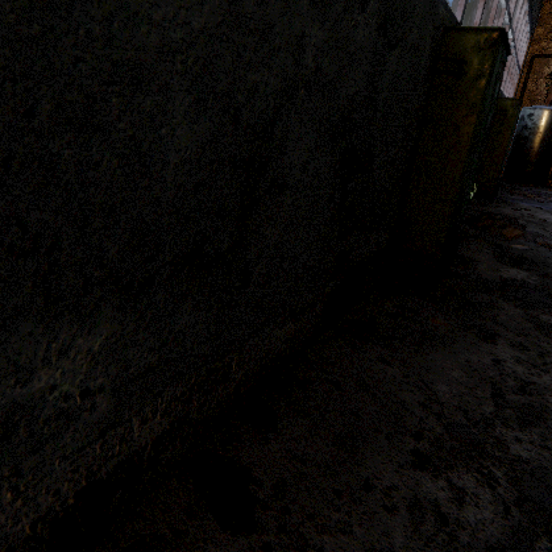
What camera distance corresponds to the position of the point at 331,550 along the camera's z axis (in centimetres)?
179

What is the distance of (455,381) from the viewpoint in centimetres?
302

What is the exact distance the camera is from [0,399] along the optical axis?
3.44ft

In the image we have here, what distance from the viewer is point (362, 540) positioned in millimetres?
1855

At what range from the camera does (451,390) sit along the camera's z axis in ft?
9.57

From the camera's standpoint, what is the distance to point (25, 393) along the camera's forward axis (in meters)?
1.11

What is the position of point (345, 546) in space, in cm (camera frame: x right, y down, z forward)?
(25, 102, 182)

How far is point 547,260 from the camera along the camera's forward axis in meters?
6.30

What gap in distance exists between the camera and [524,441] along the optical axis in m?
2.59

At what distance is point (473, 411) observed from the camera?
2.75 metres
